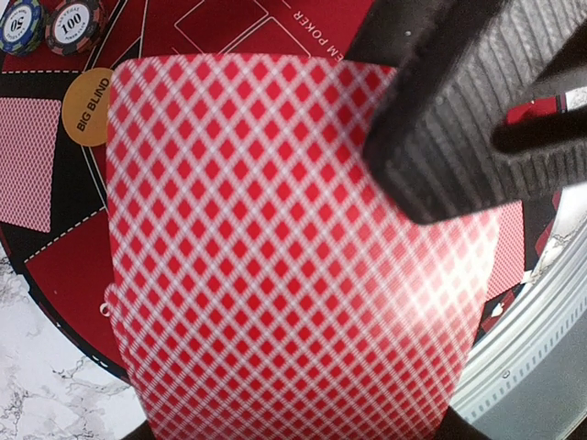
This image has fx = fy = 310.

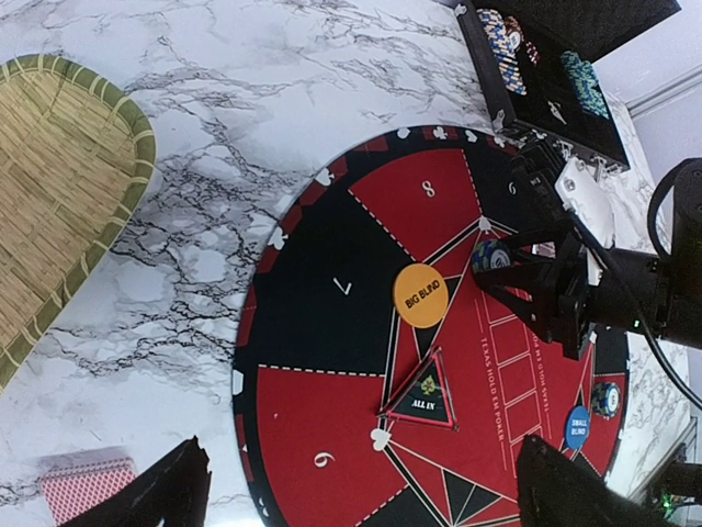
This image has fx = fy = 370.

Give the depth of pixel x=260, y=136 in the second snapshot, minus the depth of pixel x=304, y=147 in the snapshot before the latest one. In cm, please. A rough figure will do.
21 cm

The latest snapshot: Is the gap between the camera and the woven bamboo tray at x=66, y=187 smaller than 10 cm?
No

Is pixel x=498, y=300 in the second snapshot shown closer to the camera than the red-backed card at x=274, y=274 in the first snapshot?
No

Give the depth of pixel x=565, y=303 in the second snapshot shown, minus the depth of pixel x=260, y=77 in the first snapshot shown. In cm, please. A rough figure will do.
17 cm

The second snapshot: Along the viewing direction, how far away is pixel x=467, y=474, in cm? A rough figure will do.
26 cm

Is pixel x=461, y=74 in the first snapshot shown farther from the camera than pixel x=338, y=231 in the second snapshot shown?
No

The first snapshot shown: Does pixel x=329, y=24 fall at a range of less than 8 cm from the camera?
No

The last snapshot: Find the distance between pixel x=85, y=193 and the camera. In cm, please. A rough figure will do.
18 cm

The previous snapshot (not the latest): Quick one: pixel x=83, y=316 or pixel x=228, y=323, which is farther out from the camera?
Pixel x=83, y=316

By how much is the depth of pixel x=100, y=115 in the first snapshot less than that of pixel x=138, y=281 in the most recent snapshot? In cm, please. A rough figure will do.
5 cm

